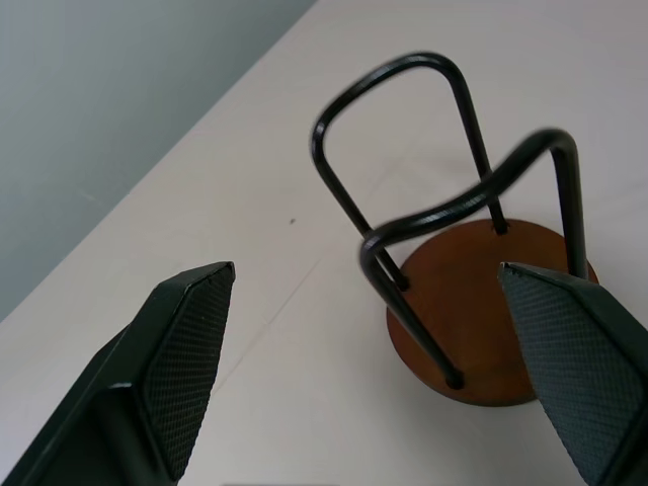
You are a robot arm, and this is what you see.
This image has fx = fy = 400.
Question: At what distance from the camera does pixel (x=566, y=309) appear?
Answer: 3.0 inches.

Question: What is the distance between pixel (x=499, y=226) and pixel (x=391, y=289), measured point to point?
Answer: 4.9 inches or so.

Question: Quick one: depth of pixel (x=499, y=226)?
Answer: It's about 8.9 inches away.

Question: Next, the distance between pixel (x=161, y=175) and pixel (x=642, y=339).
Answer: About 23.6 inches apart.

